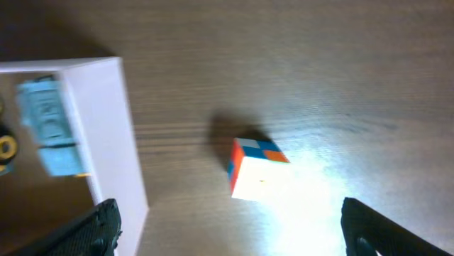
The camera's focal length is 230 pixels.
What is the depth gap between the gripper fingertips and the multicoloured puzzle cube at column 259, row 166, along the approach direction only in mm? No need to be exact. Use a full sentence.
The forward distance from the fingertips along the gripper's axis to the multicoloured puzzle cube at column 259, row 166 is 120mm.
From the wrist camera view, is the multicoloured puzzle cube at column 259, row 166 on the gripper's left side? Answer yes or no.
no
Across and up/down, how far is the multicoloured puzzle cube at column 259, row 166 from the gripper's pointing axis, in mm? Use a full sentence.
The alignment correction needed for the multicoloured puzzle cube at column 259, row 166 in the gripper's own frame is 33mm right and 59mm down.
